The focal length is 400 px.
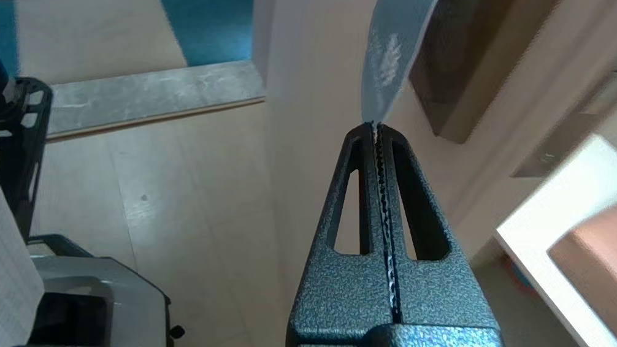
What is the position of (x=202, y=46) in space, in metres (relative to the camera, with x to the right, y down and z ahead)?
(-0.437, -0.528, 1.646)

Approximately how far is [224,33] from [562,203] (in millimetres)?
1463

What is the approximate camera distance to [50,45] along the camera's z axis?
1516 millimetres

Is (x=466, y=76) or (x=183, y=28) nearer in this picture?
(x=466, y=76)

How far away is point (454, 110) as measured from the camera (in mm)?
236

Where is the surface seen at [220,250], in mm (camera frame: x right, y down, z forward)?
(-239, 211, 1108)

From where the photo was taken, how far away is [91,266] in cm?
78.6

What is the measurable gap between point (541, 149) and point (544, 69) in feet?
0.161

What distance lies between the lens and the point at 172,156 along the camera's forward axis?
1283 millimetres

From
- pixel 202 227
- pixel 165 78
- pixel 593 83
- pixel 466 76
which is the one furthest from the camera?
pixel 165 78

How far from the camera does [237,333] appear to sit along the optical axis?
3.215 feet

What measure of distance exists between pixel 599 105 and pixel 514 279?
40.27 inches

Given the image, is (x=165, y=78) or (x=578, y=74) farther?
(x=165, y=78)

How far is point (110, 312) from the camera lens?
737mm

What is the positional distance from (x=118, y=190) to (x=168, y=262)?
281mm

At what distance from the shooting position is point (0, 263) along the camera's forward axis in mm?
457

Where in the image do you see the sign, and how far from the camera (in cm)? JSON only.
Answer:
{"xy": [398, 27], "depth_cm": 18.2}

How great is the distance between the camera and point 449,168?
0.272 metres
